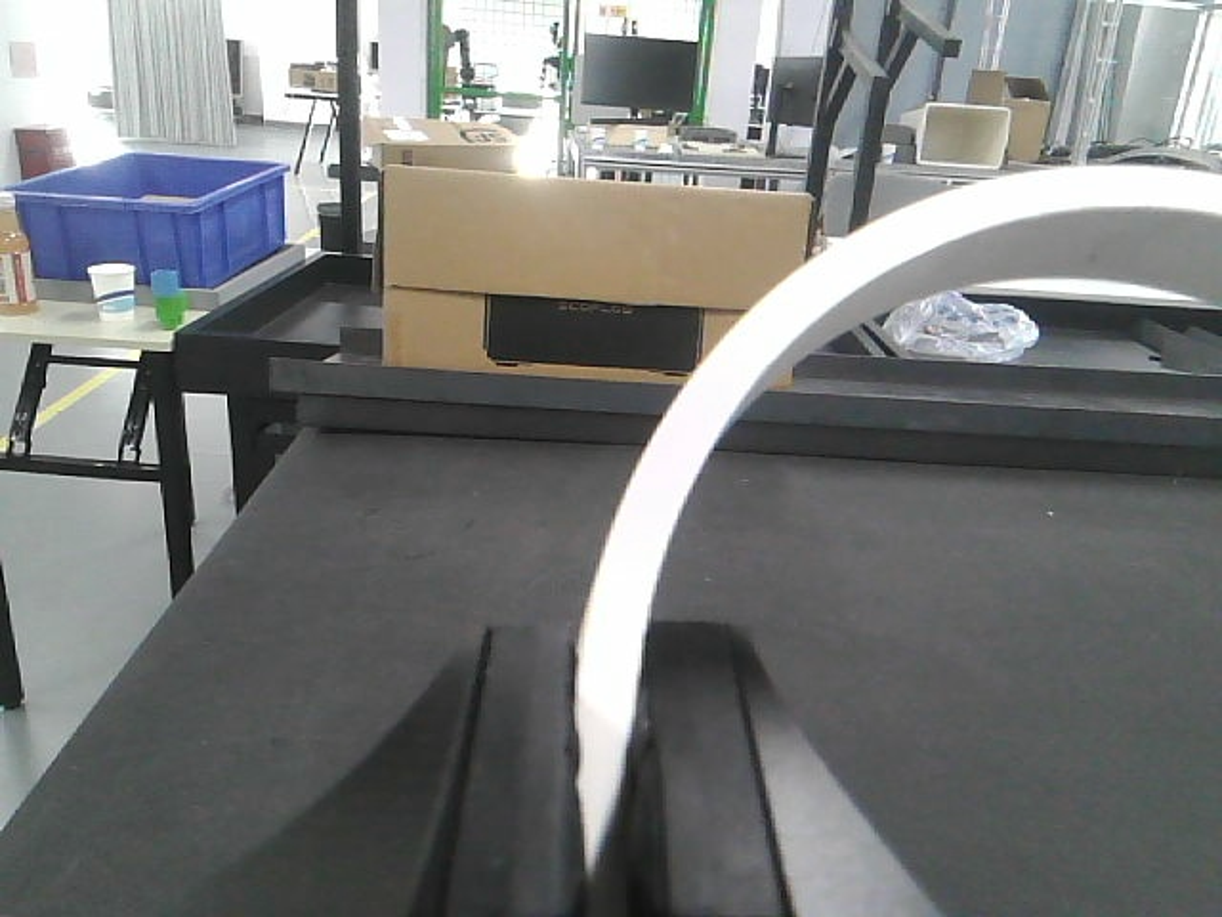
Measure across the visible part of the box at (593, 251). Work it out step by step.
Physical span ≈ 21.8 cm
Opposite edges: (586, 376), (598, 181)
Span in pixels = √((598 - 586)² + (376 - 181)²) = 195 px
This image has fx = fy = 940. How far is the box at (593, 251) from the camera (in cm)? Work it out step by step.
Distance from the camera = focal length · physical span / span in pixels = 940 · 21.8 / 195 = 105.1 cm
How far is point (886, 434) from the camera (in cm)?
108.4
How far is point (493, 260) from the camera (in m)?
1.03
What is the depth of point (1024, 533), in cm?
94.1
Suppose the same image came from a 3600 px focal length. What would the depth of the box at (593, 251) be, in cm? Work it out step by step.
Distance from the camera = focal length · physical span / span in pixels = 3600 · 21.8 / 195 = 402.5 cm
